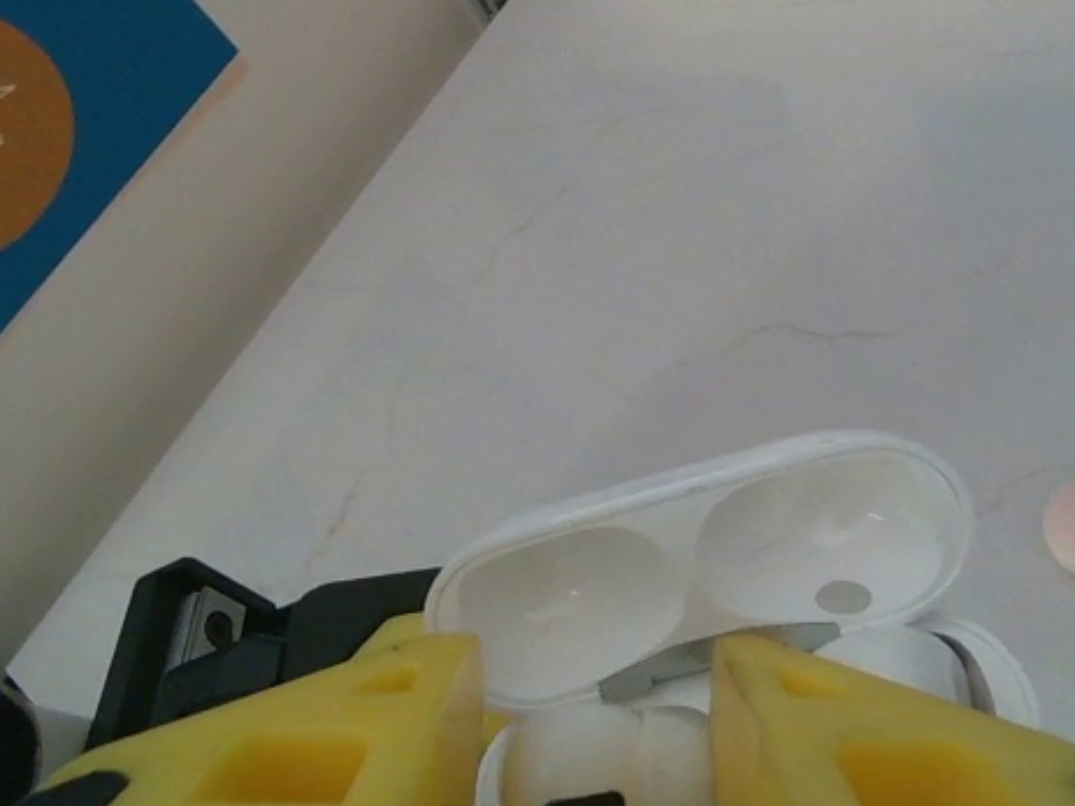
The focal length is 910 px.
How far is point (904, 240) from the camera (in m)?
0.51
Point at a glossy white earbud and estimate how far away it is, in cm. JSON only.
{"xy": [586, 802], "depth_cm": 9.3}
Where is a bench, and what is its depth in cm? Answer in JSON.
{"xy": [823, 214], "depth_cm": 53.9}
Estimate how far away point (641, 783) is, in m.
0.09
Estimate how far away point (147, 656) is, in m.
0.14
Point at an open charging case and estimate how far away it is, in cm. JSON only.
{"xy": [776, 540], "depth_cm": 9.6}
